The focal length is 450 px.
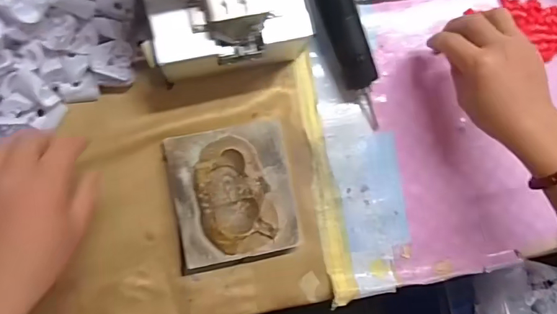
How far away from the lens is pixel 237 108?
42.1cm

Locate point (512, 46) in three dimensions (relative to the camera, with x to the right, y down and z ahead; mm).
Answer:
(192, -91, 368)

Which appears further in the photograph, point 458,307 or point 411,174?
point 458,307

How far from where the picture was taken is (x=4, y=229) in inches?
10.70

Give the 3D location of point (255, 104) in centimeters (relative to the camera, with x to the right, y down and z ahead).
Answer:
(-2.2, -4.9, 42.2)

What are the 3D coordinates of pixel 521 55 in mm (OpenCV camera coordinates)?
(200, -83, 368)

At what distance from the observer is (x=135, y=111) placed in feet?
1.348

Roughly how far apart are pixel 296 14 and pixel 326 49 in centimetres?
7.7

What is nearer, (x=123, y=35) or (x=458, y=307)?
(x=123, y=35)

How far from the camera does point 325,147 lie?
0.427 metres

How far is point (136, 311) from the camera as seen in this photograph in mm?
405

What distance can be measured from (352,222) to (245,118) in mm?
142

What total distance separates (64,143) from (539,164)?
355mm

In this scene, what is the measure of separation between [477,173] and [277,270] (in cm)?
22.1

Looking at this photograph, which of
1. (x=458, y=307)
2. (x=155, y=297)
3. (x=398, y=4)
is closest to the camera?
(x=155, y=297)

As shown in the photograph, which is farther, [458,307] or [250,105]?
[458,307]

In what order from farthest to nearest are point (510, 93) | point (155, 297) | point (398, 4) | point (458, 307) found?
point (458, 307)
point (398, 4)
point (155, 297)
point (510, 93)

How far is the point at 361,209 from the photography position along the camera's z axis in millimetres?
431

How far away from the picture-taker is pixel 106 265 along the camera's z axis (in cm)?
40.0

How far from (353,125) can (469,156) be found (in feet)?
0.406

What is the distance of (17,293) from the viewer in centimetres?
27.2

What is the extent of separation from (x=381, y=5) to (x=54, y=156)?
326 millimetres

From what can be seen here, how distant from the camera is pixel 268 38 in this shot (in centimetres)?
35.0
